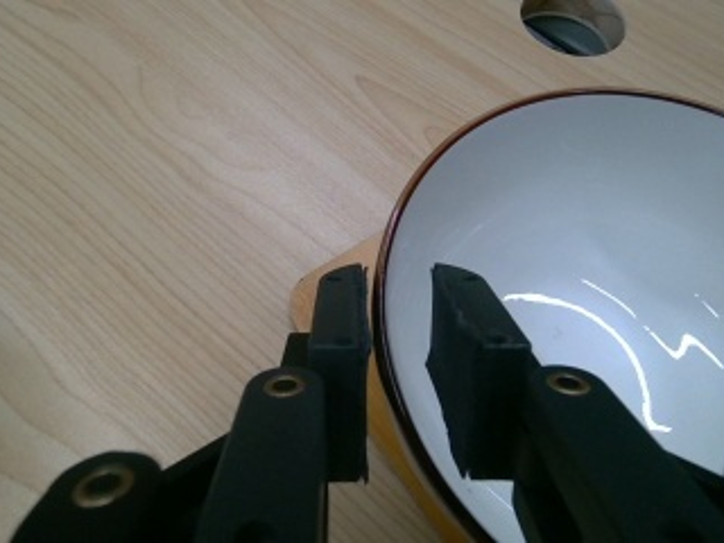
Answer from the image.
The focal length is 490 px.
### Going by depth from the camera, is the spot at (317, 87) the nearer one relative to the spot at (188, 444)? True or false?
False.

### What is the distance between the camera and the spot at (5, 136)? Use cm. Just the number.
19.0

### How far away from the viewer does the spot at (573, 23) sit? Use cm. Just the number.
24.4

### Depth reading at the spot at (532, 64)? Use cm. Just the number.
22.0

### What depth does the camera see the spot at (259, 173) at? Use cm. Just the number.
18.8

